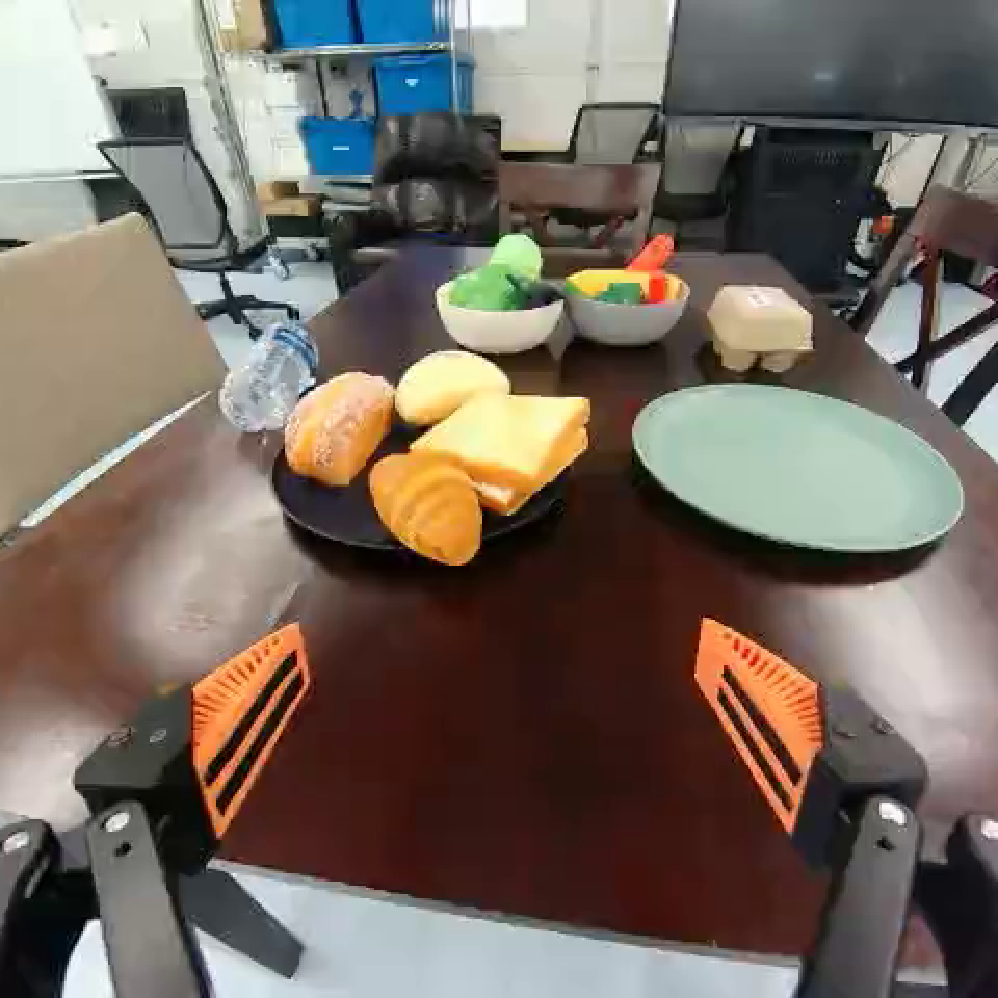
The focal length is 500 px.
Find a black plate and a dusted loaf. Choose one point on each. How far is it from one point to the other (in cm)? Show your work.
Black plate: at (321, 516), depth ≈ 36.8 cm
Dusted loaf: at (337, 427), depth ≈ 39.0 cm
Gap across the image ≈ 7.1 cm
Depth gap = 39.0 − 36.8 = 2.2 cm
Total distance = √(gap across the image² + depth gap²) = √(7.1² + 2.2²) = 7.4 cm
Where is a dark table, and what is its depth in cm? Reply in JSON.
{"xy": [483, 707], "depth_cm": 25.7}
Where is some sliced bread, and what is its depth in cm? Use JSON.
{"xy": [512, 443], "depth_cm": 37.5}
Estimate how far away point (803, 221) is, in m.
2.599
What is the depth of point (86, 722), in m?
0.251
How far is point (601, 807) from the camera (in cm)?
22.0
